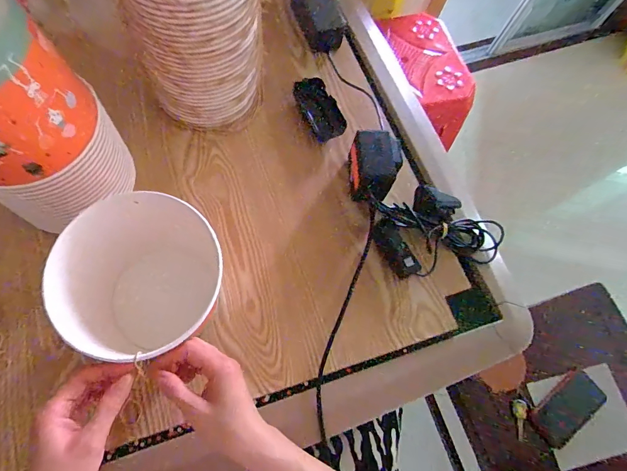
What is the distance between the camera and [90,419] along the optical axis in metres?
0.286

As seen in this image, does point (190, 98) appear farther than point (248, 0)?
Yes

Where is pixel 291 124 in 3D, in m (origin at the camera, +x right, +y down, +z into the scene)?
(-0.036, -0.175, 0.575)

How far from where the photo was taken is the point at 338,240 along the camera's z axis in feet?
1.646

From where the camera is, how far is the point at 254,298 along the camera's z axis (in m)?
0.469

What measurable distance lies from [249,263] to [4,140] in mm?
290

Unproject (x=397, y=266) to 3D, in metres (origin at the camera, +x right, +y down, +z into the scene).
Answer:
(0.110, 0.041, 0.502)

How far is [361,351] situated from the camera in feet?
1.535

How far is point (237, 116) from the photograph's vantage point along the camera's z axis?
556 mm

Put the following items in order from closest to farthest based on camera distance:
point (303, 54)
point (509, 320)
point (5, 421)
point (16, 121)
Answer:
point (16, 121)
point (5, 421)
point (509, 320)
point (303, 54)

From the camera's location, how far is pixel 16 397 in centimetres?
40.0

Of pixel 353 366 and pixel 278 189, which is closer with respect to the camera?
pixel 353 366

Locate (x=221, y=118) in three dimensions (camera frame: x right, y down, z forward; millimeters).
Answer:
(-138, -173, 531)

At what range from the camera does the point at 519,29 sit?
1.696 meters

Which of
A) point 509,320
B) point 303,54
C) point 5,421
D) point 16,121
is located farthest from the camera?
point 303,54

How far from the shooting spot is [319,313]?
464mm

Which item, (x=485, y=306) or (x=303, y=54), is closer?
(x=485, y=306)

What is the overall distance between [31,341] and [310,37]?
0.612 meters

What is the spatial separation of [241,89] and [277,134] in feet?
0.283

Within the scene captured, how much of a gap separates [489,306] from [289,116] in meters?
0.394

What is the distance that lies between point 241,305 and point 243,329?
3.0 cm

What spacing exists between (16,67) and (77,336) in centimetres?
23.1

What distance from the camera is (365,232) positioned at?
1.631 feet
